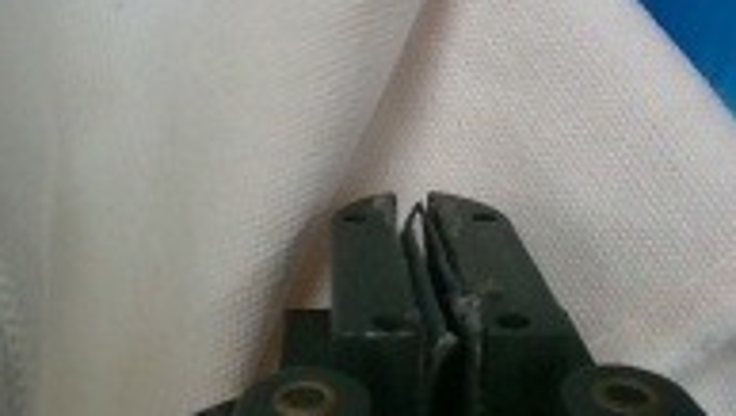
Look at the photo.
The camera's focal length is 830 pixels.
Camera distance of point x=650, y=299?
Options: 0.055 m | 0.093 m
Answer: 0.093 m
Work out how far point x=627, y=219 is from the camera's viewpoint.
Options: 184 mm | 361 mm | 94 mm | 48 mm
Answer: 94 mm
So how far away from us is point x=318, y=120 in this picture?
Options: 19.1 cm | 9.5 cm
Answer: 9.5 cm
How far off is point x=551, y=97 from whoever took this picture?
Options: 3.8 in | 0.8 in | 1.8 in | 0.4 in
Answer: 3.8 in
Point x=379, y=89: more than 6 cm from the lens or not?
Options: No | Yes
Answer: Yes
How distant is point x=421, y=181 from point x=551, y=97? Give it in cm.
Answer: 2.0 cm
